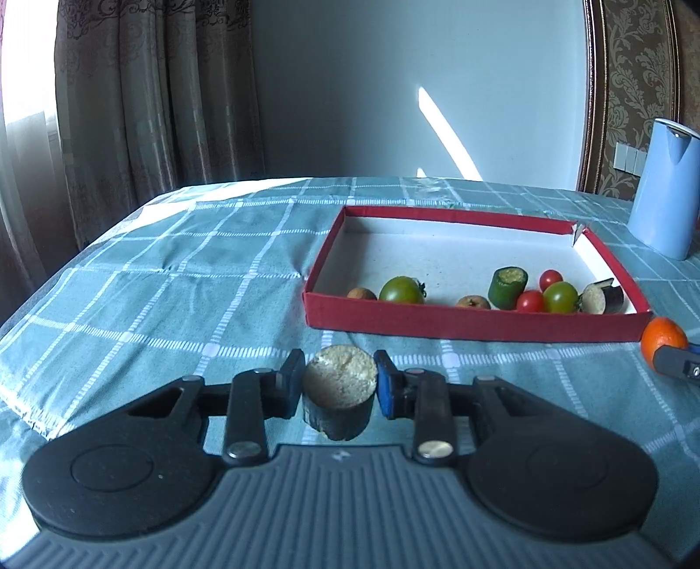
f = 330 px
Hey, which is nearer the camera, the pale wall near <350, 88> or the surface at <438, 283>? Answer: surface at <438, 283>
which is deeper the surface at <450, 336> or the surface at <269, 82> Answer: surface at <269, 82>
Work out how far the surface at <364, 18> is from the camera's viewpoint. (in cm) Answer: 88
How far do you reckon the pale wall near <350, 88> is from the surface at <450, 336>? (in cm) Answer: 109
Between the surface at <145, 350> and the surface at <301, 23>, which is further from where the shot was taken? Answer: surface at <301, 23>
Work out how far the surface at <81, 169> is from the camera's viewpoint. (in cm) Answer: 60
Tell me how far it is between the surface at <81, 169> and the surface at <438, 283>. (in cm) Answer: 86
